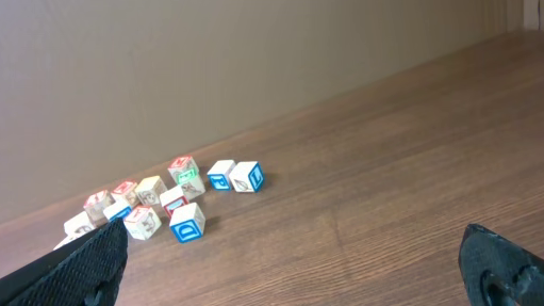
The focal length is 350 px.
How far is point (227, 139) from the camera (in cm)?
63.6
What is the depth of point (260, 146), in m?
0.57
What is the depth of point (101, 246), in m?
0.08
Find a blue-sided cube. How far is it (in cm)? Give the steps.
Position in the image: (219, 172)
Endpoints: (221, 160), (221, 190)
Span in pixels = 190 - 160 = 30 px
Real span: about 4.2 cm
Depth = focal length * real span / span in pixels = 350 * 4.2 / 30 = 49.0 cm
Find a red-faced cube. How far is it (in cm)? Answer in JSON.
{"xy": [172, 198], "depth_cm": 45.1}
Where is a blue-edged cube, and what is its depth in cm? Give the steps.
Position in the image: (186, 224)
Endpoints: (182, 207), (193, 239)
Span in pixels = sqrt((193 - 182)^2 + (239 - 207)^2) = 34 px
Real span: about 4.0 cm
Depth = focal length * real span / span in pixels = 350 * 4.0 / 34 = 41.2 cm
